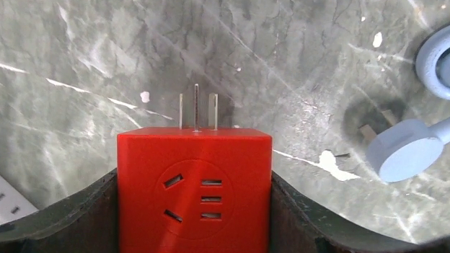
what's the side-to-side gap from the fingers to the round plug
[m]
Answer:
0.11 right
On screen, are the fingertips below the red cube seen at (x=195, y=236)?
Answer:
no
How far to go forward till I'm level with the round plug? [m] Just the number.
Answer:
0.02
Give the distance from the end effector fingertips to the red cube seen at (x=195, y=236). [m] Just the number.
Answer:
0.04
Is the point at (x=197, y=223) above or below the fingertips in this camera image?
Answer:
below
